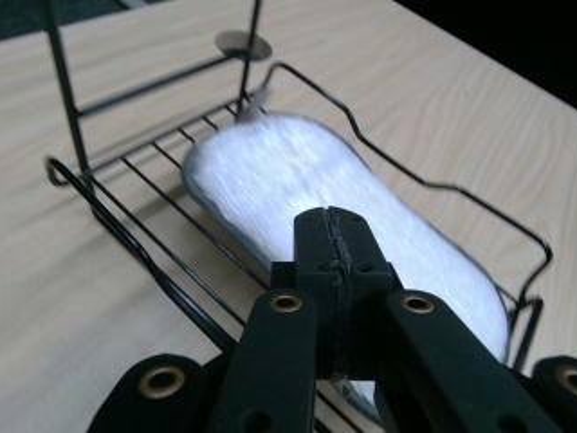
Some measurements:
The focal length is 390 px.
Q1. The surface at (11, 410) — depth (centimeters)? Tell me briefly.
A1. The range from the camera to the surface at (11, 410) is 15 centimeters.

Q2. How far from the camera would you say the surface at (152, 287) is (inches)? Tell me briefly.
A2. Measured from the camera, the surface at (152, 287) is 7 inches away.

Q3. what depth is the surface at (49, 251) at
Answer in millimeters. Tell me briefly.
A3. The camera sees the surface at (49, 251) at a depth of 186 millimeters.

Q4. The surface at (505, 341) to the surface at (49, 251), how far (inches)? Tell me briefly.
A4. Straight-line distance, the surface at (505, 341) to the surface at (49, 251): 8 inches.

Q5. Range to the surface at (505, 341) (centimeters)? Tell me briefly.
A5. Looking through the camera, the surface at (505, 341) is about 16 centimeters away.

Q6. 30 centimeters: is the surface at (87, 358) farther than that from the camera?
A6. no

